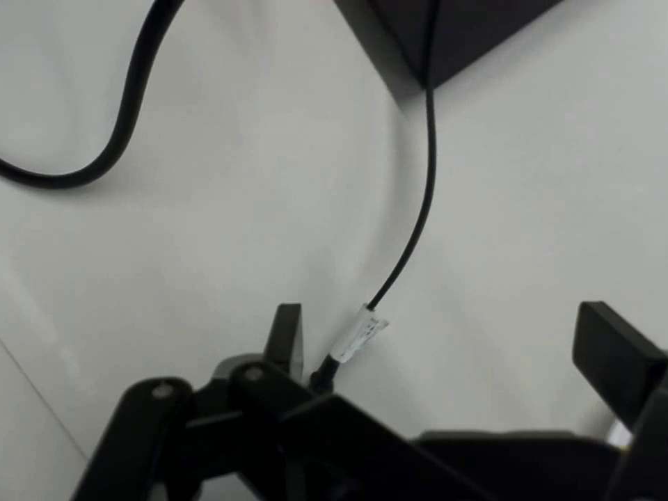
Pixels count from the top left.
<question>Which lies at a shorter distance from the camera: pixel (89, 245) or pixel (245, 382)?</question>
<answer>Pixel (245, 382).</answer>
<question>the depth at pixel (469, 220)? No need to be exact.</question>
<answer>Approximately 27 cm.</answer>
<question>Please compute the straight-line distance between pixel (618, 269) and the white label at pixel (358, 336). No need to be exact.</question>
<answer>Approximately 14 cm.</answer>
